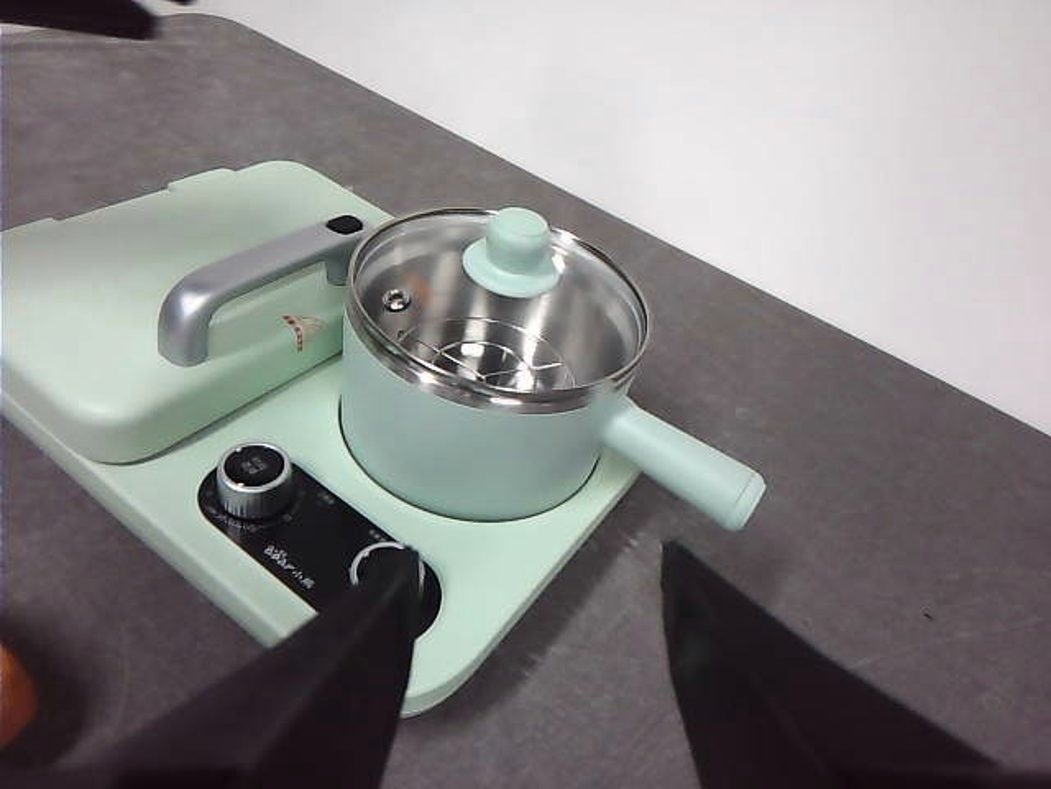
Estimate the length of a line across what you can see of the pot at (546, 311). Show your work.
Physical size ≈ 15.8 cm
Edges: (550, 507), (559, 230)
Apparent size = sqrt((559 - 550)^2 + (507 - 230)^2) = 277 px
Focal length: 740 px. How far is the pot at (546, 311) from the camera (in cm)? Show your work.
Distance from the camera = focal length * physical size / apparent size = 740 * 15.8 / 277 = 42.2 cm
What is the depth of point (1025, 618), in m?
0.490
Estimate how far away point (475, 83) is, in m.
0.823
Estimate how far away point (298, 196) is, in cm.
51.5
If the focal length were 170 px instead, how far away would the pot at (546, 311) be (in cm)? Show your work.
Distance from the camera = focal length * physical size / apparent size = 170 * 15.8 / 277 = 9.7 cm
